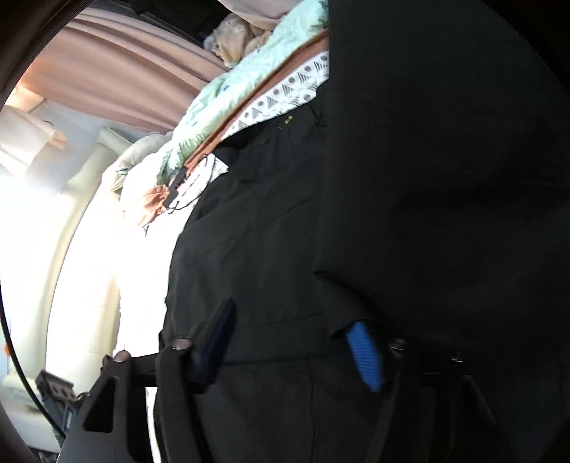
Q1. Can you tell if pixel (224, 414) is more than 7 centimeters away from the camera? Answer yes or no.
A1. Yes

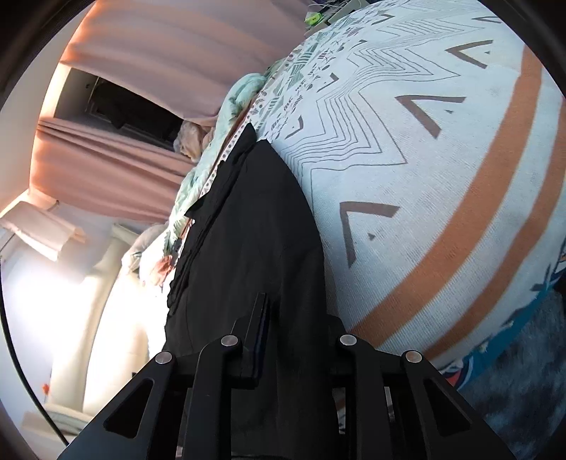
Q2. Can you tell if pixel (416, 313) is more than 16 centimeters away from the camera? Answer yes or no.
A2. No

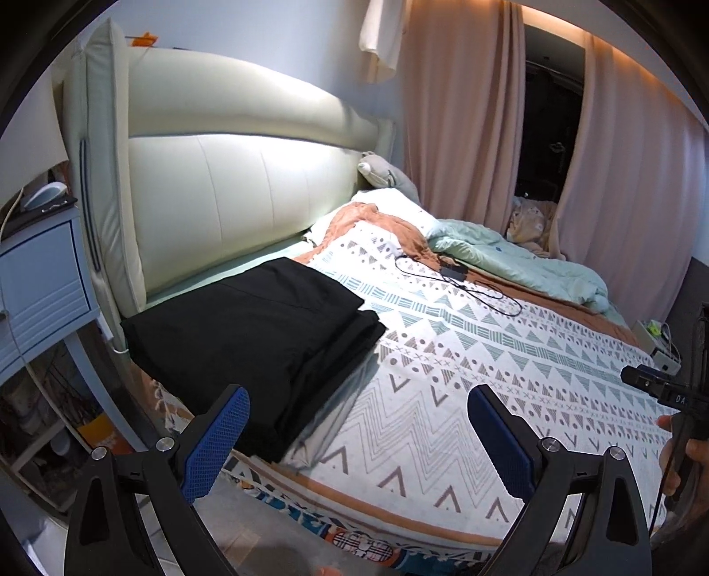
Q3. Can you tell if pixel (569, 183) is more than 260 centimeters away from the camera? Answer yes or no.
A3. No

